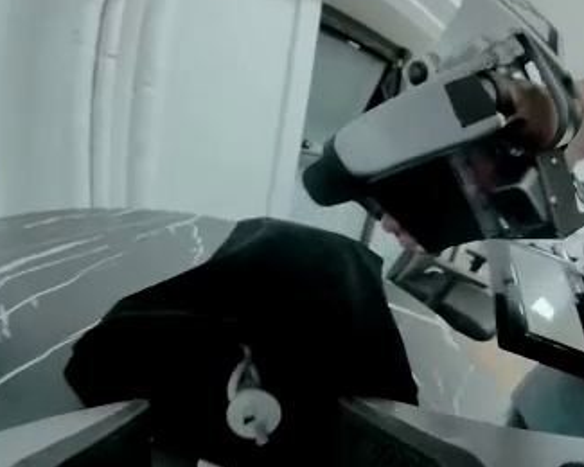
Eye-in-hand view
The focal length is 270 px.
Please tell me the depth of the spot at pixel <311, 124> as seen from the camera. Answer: 171.1 centimeters.
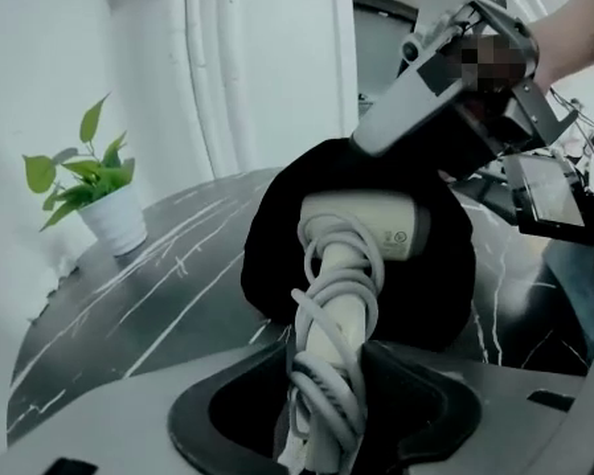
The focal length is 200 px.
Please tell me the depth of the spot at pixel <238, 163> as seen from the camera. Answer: 76.3 centimeters.
